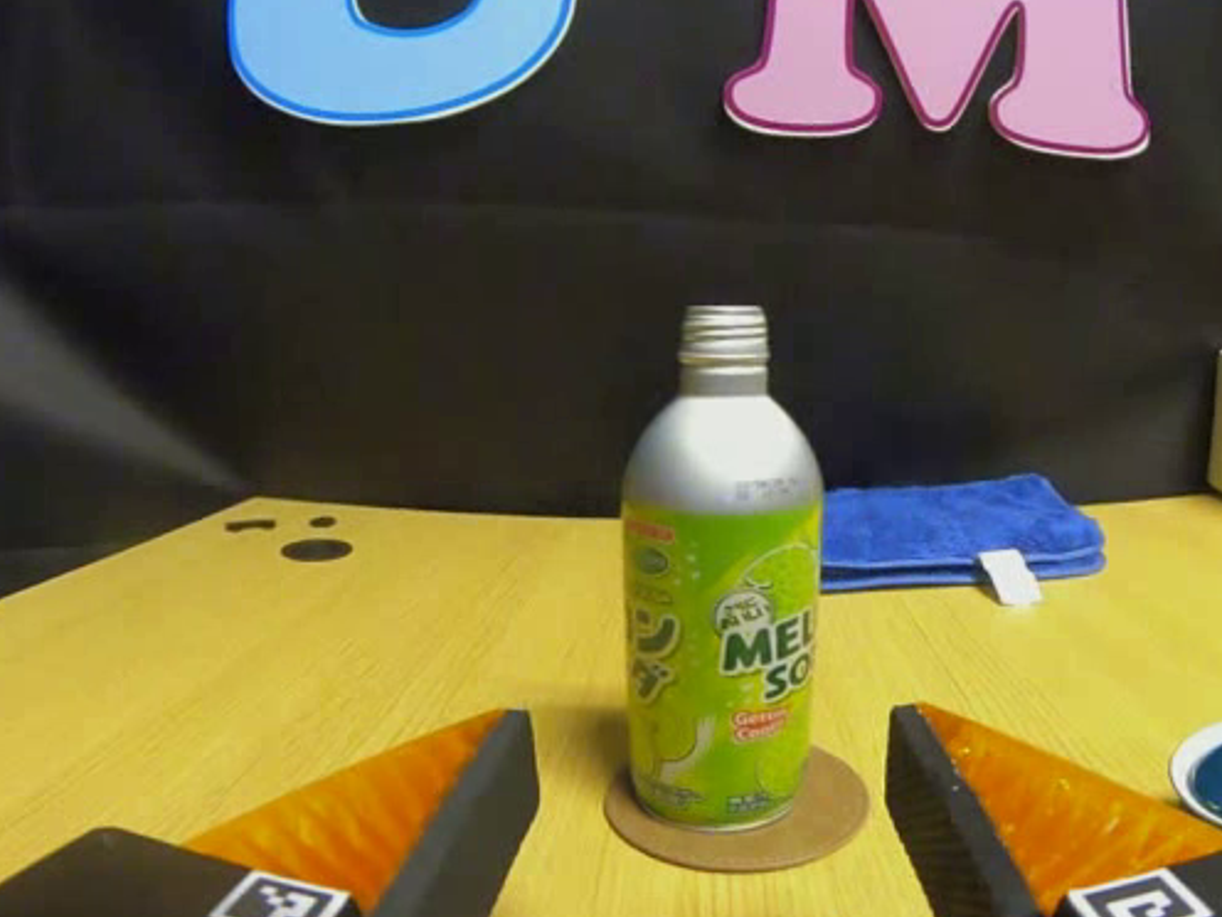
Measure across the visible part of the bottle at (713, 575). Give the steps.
Real span ≈ 5.4 cm
Edges: (624, 575), (819, 575)
Span in the image = 819 - 624 = 195 px
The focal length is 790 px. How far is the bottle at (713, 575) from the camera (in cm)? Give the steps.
Distance from the camera = focal length * real span / span in the image = 790 * 5.4 / 195 = 21.9 cm
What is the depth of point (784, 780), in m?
0.219
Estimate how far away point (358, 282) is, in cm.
53.5
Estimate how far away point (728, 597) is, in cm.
20.1
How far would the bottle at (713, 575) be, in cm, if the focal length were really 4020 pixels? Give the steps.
Distance from the camera = focal length * real span / span in the image = 4020 * 5.4 / 195 = 111.3 cm
